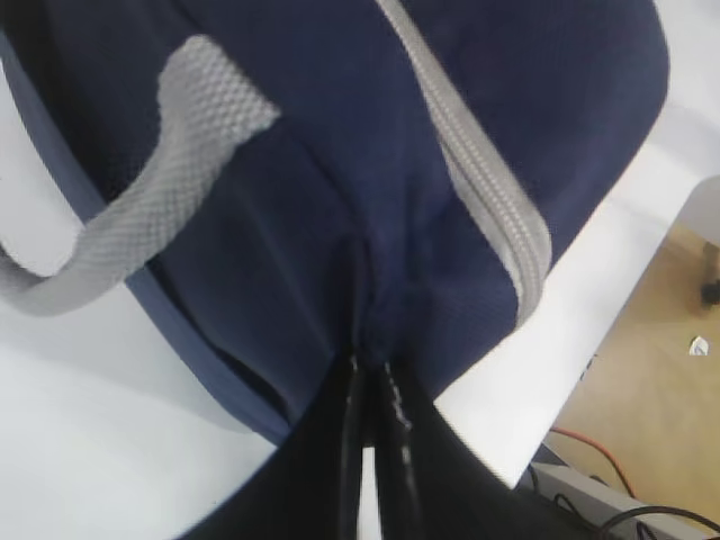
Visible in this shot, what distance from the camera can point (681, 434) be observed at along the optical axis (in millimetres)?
1235

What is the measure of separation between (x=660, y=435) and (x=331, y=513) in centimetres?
138.1

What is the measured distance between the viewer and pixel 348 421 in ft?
0.297

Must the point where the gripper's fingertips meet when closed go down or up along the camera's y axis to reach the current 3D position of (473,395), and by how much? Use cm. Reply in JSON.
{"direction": "down", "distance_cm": 4.7}

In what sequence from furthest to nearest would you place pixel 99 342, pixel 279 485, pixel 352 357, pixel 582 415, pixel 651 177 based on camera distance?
pixel 582 415 → pixel 651 177 → pixel 99 342 → pixel 352 357 → pixel 279 485

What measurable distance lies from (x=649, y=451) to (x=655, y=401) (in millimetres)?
111

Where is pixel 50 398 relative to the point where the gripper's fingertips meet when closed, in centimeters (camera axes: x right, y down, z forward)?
(-15.0, 3.4, 14.5)

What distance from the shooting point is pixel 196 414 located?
27.9cm

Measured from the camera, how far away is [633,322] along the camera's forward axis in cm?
129.1

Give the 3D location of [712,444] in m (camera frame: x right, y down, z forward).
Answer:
(0.788, 0.432, 1.247)

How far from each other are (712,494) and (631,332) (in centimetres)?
37.8

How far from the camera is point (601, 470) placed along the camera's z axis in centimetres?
116.0

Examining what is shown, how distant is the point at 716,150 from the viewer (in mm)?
441

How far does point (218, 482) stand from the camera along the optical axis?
273mm

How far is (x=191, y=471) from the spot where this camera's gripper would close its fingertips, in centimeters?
18.8

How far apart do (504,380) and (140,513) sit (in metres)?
0.204

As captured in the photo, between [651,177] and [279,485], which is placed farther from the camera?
[651,177]

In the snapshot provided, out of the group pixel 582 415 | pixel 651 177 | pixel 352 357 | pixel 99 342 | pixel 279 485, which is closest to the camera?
pixel 279 485

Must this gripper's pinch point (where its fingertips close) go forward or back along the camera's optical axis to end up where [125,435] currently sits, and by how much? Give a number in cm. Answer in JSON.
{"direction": "forward", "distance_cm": 14.9}

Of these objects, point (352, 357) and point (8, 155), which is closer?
point (352, 357)

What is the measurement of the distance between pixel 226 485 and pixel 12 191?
18.2 centimetres

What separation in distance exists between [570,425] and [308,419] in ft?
4.001

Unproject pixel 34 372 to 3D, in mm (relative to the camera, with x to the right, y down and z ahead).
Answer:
(-155, 58, 266)

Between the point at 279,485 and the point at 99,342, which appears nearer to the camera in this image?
the point at 279,485

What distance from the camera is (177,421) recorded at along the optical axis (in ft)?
0.908

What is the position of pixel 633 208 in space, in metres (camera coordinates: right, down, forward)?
(0.194, -0.031, 0.396)

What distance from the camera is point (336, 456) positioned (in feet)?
0.263
